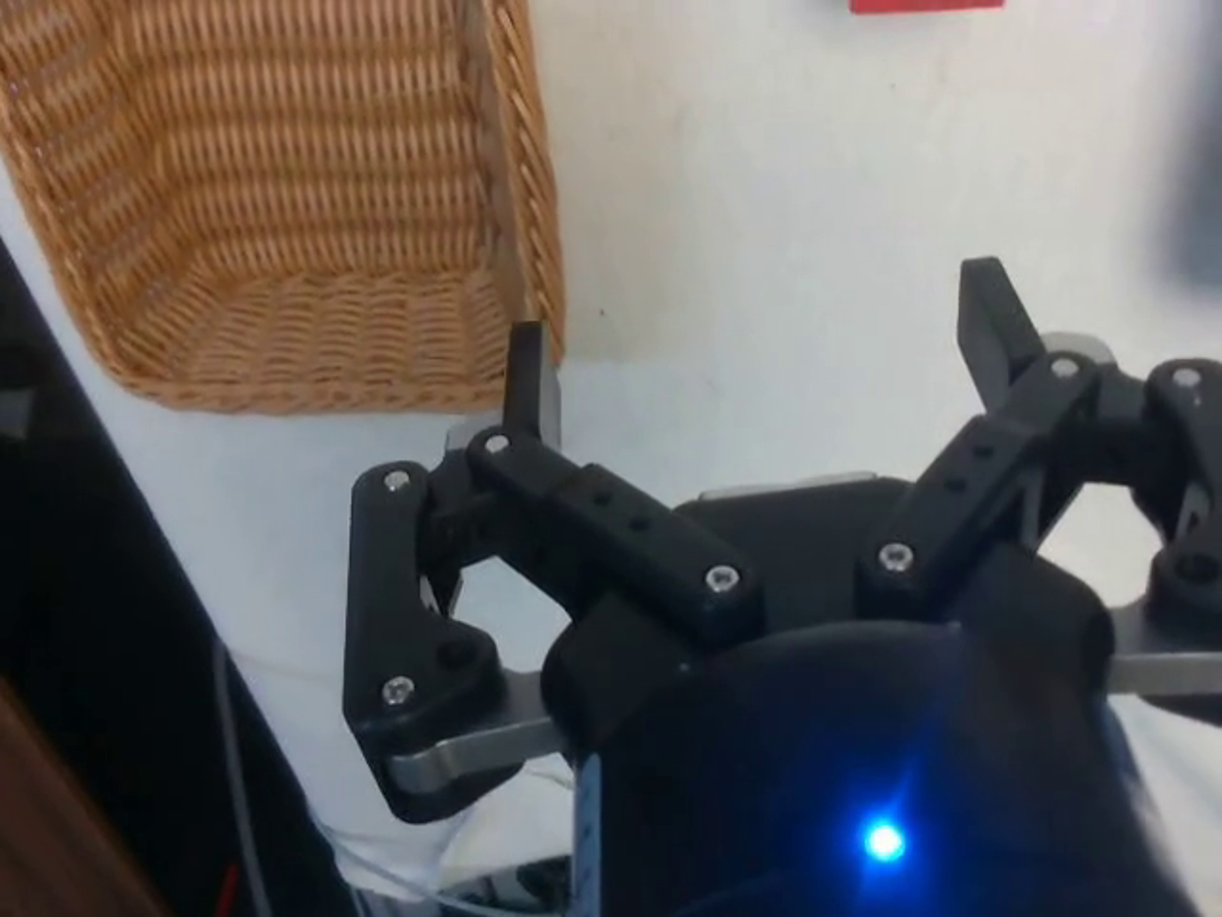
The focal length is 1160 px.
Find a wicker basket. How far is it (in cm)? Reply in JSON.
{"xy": [285, 342], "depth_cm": 49.8}
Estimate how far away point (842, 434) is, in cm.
55.5
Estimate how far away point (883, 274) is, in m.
0.50
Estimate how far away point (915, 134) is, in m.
0.46
